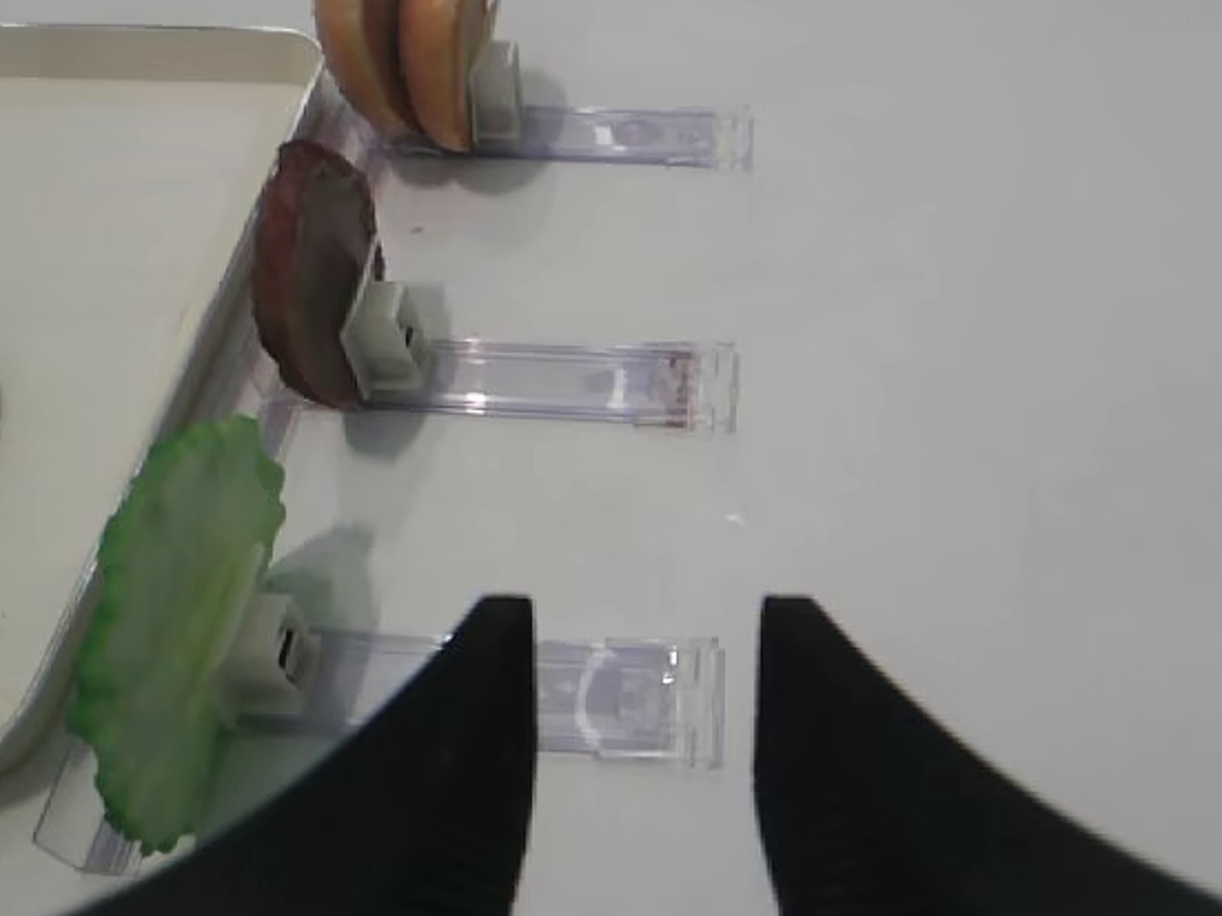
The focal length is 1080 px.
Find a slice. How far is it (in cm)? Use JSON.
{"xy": [318, 211], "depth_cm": 31.8}
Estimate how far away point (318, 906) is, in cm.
6.1
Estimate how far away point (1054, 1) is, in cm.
53.0
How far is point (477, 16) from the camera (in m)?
0.412
